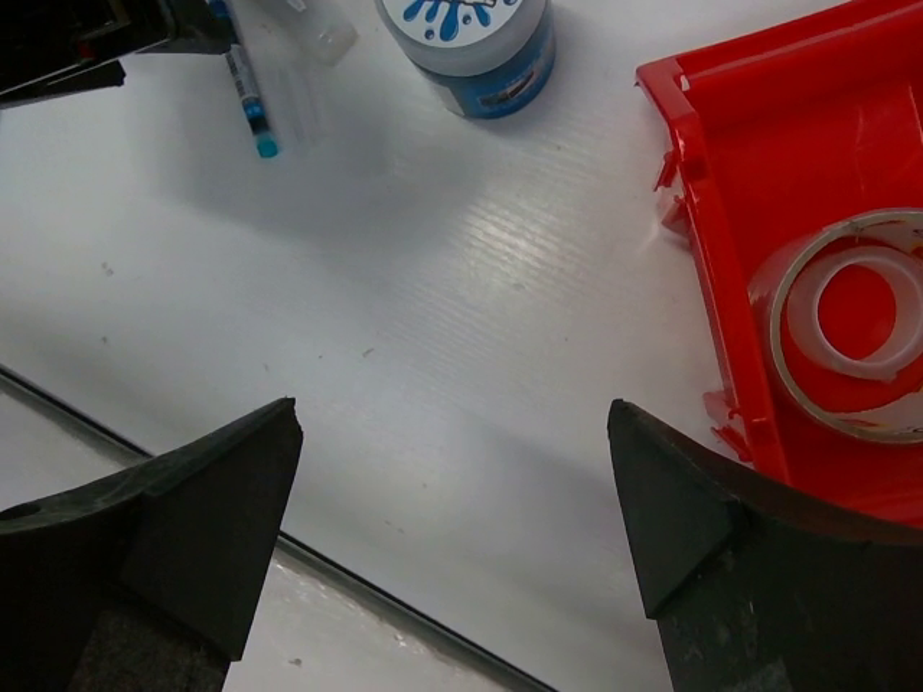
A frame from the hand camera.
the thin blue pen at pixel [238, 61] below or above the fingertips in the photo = above
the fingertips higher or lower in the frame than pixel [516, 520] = higher
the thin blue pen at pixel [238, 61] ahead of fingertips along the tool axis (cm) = 21.5
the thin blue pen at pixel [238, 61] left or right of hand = left
